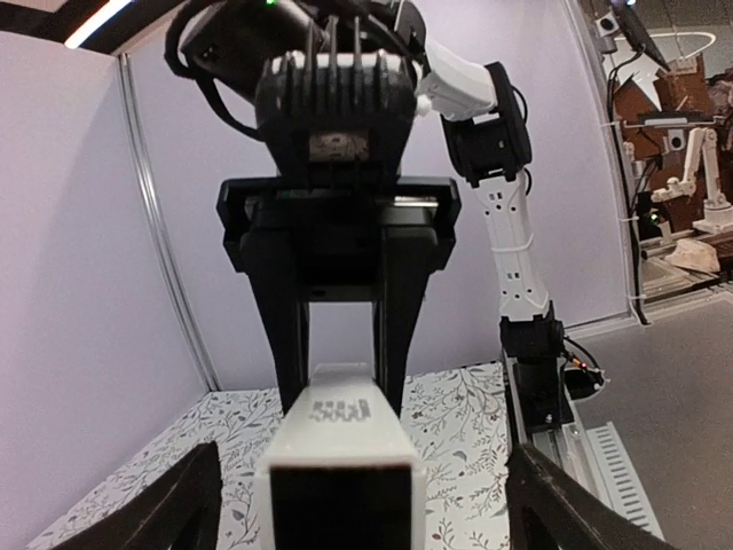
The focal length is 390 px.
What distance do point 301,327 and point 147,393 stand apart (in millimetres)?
806

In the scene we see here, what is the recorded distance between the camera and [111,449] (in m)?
0.619

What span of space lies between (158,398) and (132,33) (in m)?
2.147

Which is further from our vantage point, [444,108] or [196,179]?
[196,179]

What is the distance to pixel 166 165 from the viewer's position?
0.862 m

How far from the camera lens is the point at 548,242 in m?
0.691

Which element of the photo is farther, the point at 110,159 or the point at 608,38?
the point at 110,159

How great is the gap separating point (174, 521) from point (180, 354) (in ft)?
3.097

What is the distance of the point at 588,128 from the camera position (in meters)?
0.619

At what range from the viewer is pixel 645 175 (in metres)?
0.594

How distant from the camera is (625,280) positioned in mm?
661

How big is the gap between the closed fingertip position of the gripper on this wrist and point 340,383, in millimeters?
47

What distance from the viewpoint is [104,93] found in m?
0.763

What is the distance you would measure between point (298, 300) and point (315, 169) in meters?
0.050

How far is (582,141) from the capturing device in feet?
2.058

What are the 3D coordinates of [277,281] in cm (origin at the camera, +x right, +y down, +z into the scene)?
(-3.1, 0.4, 14.1)

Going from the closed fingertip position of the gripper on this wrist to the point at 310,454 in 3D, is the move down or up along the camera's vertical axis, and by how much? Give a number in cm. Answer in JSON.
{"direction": "up", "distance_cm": 2.0}

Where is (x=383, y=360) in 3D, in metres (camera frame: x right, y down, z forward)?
(0.007, 0.033, 0.141)

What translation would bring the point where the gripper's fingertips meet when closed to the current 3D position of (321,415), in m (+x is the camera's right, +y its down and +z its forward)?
(-0.010, -0.017, -0.004)

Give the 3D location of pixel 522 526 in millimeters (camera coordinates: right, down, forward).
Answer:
(40, 65, 78)

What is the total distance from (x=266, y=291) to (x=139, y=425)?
0.794 meters

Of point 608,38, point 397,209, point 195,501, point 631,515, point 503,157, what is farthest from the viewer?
point 608,38

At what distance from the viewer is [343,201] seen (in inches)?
5.92

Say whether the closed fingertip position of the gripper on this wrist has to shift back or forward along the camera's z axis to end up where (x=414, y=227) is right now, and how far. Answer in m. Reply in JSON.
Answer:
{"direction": "forward", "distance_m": 0.054}

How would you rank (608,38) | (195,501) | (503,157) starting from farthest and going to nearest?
(608,38)
(503,157)
(195,501)

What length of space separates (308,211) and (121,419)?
0.787 m

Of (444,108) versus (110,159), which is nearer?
(444,108)
